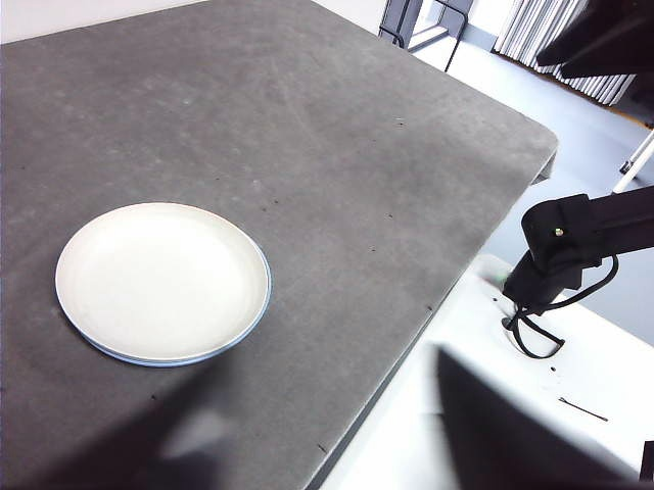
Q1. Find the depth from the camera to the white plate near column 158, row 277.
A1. ~508 mm

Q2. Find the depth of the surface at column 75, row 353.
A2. ~434 mm

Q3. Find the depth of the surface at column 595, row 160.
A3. ~2552 mm

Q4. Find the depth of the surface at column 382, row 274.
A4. ~587 mm

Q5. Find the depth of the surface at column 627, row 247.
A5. ~487 mm

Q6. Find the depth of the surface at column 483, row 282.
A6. ~615 mm

